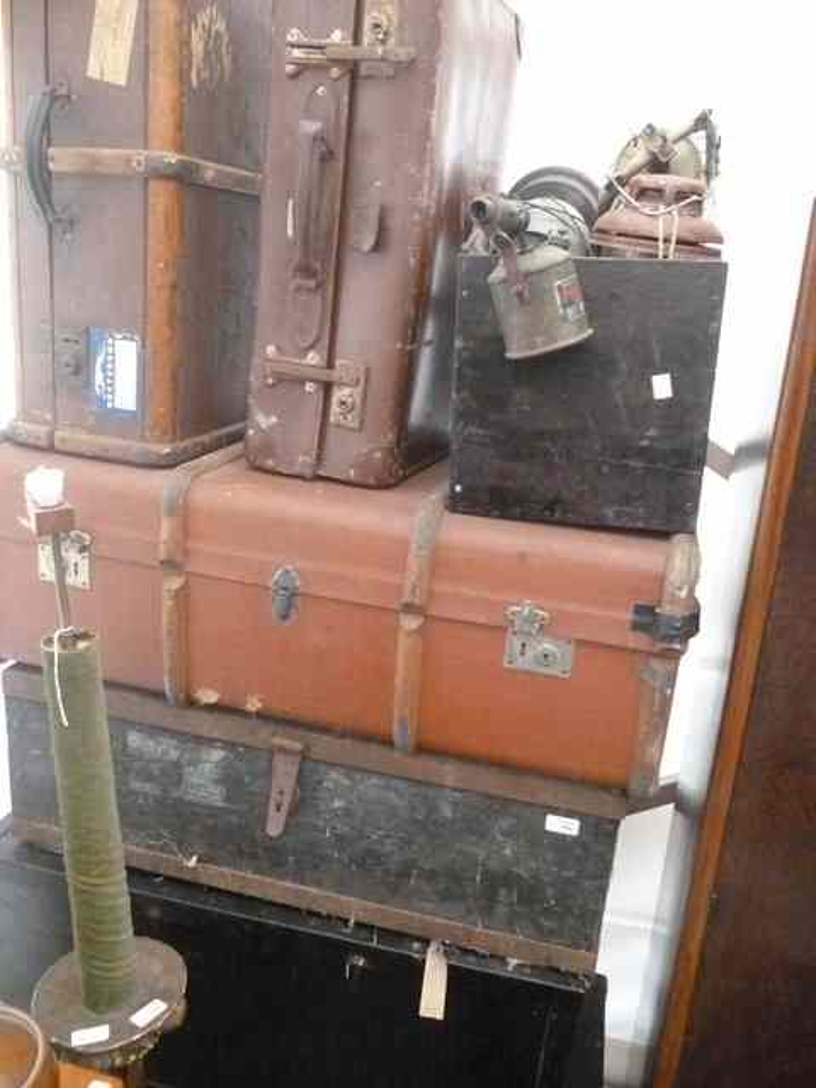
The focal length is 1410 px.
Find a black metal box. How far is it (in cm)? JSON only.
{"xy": [590, 402], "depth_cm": 137.4}
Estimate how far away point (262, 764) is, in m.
1.510
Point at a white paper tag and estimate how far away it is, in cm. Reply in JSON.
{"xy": [434, 983], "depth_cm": 147.3}
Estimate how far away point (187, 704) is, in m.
1.514
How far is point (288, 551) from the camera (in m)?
1.436
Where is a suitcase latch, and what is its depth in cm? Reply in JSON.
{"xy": [345, 55], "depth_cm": 137.1}
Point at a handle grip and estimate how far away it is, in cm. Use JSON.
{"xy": [310, 204], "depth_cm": 140.1}
